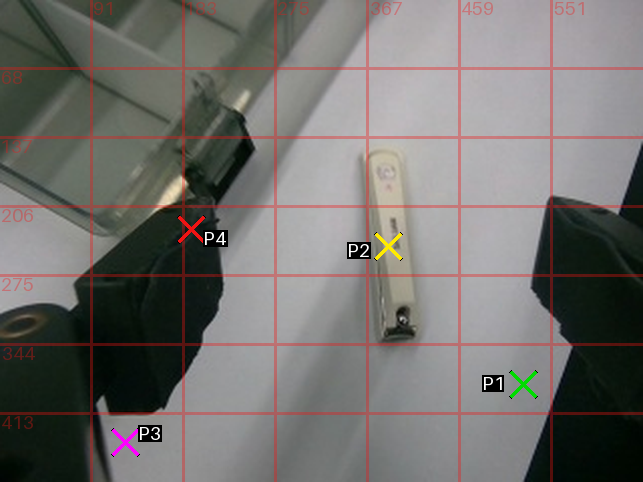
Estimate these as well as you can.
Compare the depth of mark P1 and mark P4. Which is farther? mark P1
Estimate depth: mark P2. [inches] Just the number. 6.0
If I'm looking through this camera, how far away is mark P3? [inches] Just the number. 5.4
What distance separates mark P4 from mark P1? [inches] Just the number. 5.0
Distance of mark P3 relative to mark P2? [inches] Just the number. 4.1
